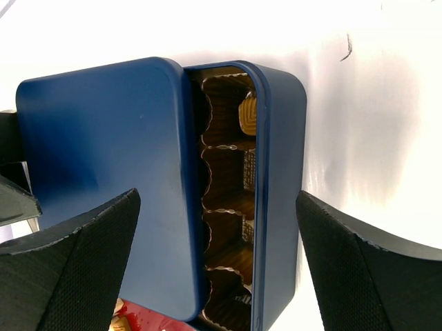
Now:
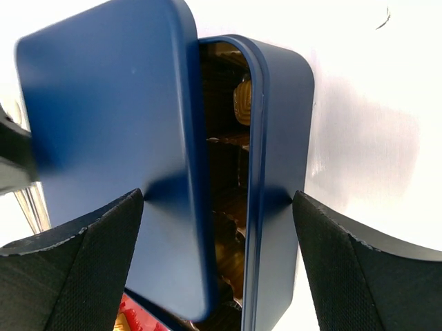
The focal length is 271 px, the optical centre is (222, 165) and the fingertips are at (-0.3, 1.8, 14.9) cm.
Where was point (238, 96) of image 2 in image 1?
[243, 111]
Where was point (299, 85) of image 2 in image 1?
[294, 99]
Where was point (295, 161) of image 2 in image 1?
[293, 164]
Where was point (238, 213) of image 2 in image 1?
[246, 210]
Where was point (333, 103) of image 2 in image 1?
[323, 114]
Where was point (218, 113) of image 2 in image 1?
[225, 125]
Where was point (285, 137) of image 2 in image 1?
[283, 143]
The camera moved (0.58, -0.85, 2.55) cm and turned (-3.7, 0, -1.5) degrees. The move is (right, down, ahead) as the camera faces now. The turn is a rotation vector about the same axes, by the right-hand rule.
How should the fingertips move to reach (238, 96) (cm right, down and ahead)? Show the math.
Match in image 1: (243, 111)
Lens distortion: small
With the camera's turn undone = (243, 111) rotated by (3.7, 0, 1.5) degrees = (245, 93)
Shift in x = 245 - 238 = 7 px, too small to triangulate
Depth ≈ 15.4 cm
Right of the camera = (x - centre x) * depth / focal length = (238 - 222) * 15.4 / 271 = 0.9 cm
Down from the camera = (y - centre y) * depth / focal length = (96 - 165) * 15.4 / 271 = -3.9 cm
Offset = (right, down, depth) - fingertips = (0.9, -3.9, 15.4) - (-0.3, 1.8, 14.9) = (1.2, -5.7, 0.5) cm
Between the fingers? no
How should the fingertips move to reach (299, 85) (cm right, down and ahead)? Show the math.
Match in image 1: (294, 99)
Lens distortion: small
With the camera's turn undone = (294, 99) rotated by (3.7, 0, 1.5) degrees = (297, 82)
Shift in y = 82 - 85 = -3 px, too small to triangulate
Depth ≈ 13.6 cm
Right of the camera = (x - centre x) * depth / focal length = (299 - 222) * 13.6 / 271 = 3.9 cm
Down from the camera = (y - centre y) * depth / focal length = (85 - 165) * 13.6 / 271 = -4.0 cm
Offset = (right, down, depth) - fingertips = (3.9, -4.0, 13.6) - (-0.3, 1.8, 14.9) = (4.2, -5.8, -1.3) cm
Between the fingers? no
